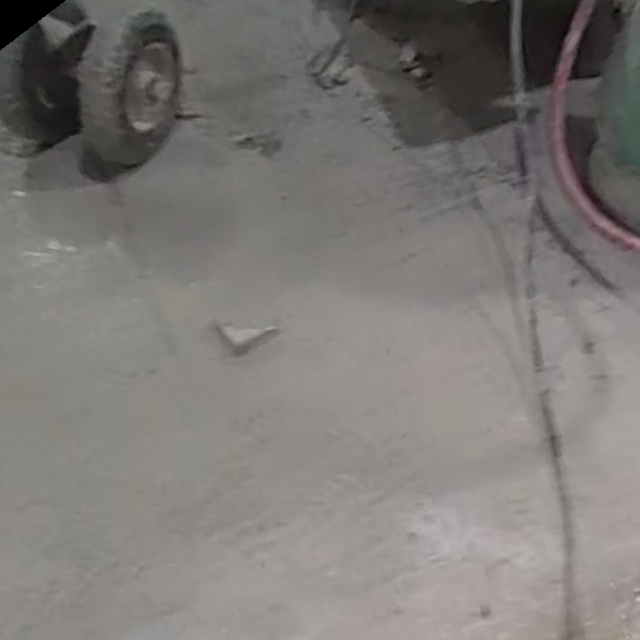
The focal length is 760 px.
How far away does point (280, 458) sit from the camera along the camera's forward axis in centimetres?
72.4

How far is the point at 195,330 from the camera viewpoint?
0.806 metres

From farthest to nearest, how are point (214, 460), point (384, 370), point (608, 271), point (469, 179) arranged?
point (469, 179), point (608, 271), point (384, 370), point (214, 460)

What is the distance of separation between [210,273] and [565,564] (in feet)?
1.578

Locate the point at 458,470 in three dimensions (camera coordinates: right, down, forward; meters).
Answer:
(0.131, 0.143, 0.721)

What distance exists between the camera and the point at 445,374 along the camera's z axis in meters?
0.799

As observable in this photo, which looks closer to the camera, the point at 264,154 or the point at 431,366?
the point at 431,366

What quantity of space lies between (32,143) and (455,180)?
584 mm

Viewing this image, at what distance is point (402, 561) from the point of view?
65.9 centimetres

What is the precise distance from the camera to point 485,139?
1.072 metres

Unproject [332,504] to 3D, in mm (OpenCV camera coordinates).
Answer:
(12, 169, 691)

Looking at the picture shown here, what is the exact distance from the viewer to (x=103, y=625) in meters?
0.604

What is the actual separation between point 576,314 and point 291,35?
66.9 cm

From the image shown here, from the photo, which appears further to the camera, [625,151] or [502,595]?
[625,151]

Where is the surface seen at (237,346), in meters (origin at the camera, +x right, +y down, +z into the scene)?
(-0.087, 0.028, 0.796)

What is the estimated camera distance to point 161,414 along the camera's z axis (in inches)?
29.40

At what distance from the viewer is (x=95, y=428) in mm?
725

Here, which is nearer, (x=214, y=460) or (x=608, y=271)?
(x=214, y=460)

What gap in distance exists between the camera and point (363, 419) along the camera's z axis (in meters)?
0.759

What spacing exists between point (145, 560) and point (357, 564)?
182mm

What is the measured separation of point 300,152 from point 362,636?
0.666 meters

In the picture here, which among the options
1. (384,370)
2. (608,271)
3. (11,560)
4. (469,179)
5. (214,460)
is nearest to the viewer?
(11,560)

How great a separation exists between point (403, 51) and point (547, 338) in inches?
25.70
